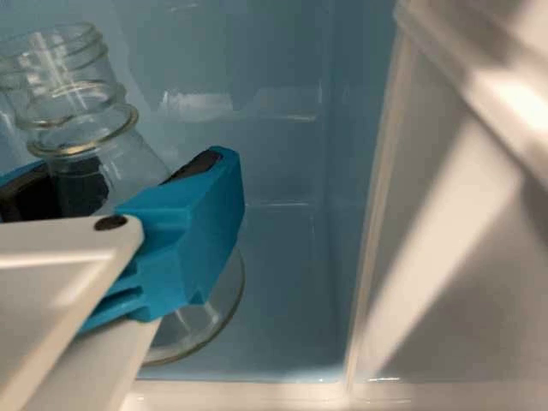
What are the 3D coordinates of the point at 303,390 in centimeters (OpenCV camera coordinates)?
(1.5, 8.5, 17.3)

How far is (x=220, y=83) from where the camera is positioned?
0.719 ft

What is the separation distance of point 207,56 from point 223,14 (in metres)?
0.024

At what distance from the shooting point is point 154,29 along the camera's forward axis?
0.201 m

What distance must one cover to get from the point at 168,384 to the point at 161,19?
0.183m

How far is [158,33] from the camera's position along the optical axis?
203mm

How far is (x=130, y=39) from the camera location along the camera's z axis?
20.4 cm

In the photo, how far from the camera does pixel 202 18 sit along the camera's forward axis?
0.647 feet

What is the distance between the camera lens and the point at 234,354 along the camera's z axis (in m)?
0.184

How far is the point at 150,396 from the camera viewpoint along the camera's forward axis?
0.171m

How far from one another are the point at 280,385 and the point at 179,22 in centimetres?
19.0

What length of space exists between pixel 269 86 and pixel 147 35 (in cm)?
7.1

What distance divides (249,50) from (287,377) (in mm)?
171

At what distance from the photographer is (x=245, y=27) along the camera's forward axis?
20.0 cm

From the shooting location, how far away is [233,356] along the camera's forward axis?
184mm

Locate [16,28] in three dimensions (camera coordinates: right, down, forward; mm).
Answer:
(-135, -95, 200)

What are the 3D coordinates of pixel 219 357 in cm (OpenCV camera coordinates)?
(-2.5, 7.4, 18.3)
